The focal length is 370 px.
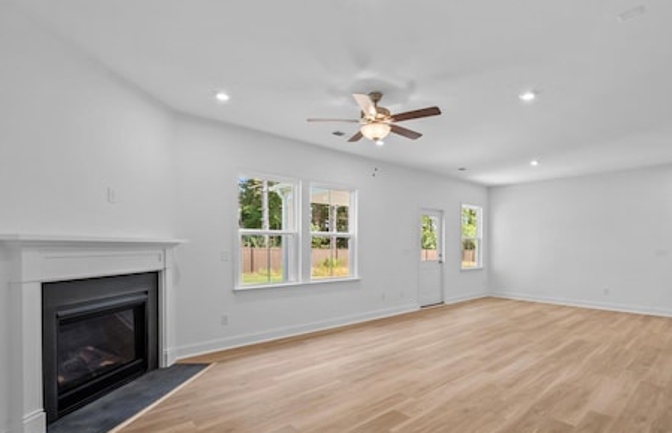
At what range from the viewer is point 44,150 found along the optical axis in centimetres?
305

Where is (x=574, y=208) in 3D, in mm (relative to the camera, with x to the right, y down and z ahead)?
(4965, -166, 7170)

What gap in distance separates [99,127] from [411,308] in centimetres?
537

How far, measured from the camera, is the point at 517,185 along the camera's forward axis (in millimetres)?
8239

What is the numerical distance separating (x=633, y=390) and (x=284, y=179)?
462 centimetres

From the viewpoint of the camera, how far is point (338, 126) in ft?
15.8

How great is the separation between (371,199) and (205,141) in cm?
273

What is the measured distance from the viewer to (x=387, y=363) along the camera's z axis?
384 cm

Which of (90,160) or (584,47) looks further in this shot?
(90,160)

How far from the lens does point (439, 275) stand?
757cm

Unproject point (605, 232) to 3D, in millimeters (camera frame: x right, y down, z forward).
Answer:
(5318, 308, 6674)

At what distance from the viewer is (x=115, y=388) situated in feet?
11.5

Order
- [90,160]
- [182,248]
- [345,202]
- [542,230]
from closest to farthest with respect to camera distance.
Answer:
[90,160]
[182,248]
[345,202]
[542,230]

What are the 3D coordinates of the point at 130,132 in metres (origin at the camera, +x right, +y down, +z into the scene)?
(-1.89, -0.77, 3.93)

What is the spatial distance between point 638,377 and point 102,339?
499 cm

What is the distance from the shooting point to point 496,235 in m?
8.56

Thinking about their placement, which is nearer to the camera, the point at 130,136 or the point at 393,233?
the point at 130,136

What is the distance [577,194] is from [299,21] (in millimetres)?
6900

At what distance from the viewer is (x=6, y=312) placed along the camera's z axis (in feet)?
8.85

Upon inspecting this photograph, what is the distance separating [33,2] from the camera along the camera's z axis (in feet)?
9.25

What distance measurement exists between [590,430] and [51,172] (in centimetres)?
426

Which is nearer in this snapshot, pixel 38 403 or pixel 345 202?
pixel 38 403

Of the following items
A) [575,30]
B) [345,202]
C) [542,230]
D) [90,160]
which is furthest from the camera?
[542,230]
